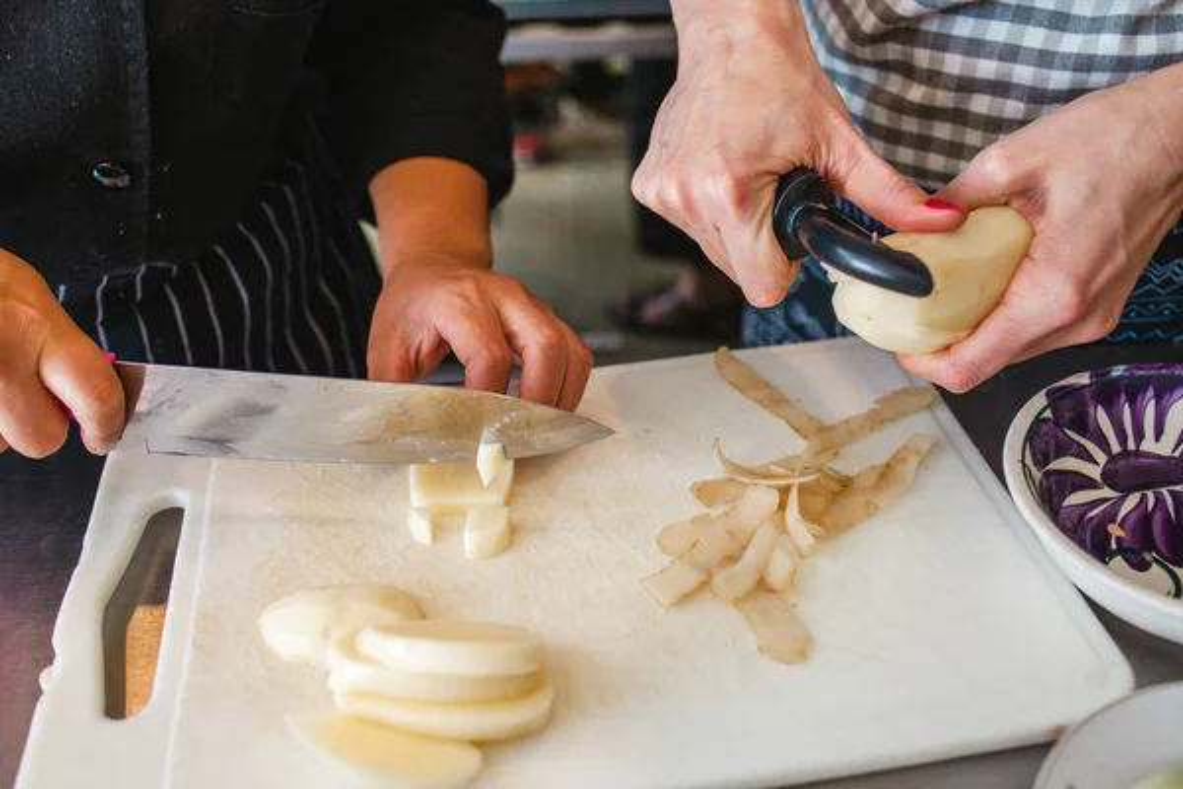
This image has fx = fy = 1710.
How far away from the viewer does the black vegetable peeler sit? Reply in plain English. The black vegetable peeler appears at a camera distance of 63.0 cm.
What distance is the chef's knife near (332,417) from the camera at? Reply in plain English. The range from the camera to the chef's knife near (332,417) is 72.9 cm.
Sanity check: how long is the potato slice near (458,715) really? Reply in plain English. The overall length of the potato slice near (458,715) works out to 7.7 cm.
